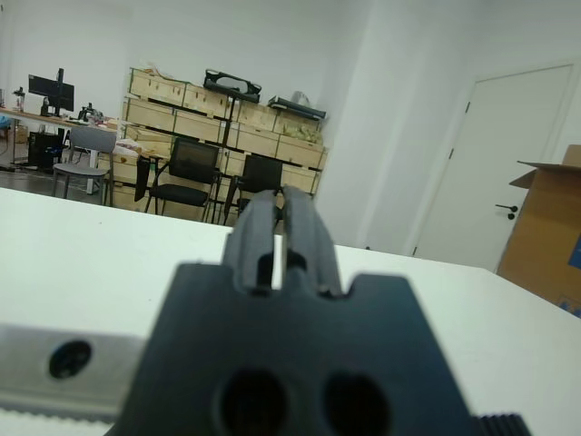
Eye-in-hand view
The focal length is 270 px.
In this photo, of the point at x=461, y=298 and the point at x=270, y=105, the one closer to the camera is the point at x=461, y=298.
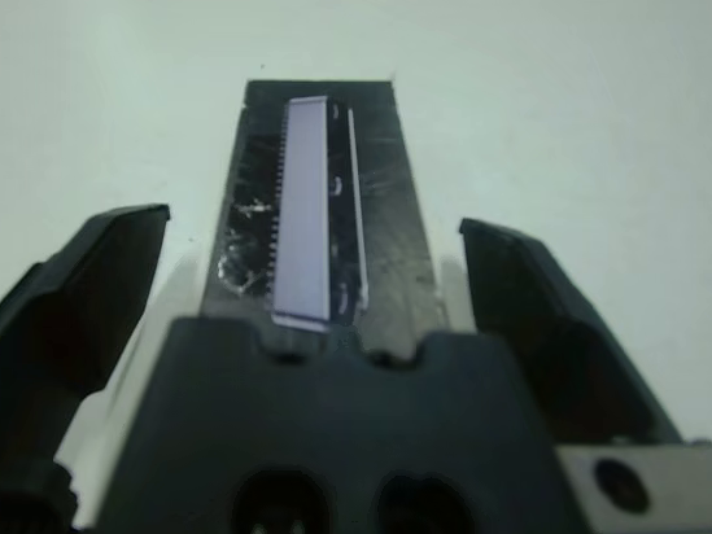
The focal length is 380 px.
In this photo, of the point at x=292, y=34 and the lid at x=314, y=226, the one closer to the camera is the lid at x=314, y=226.
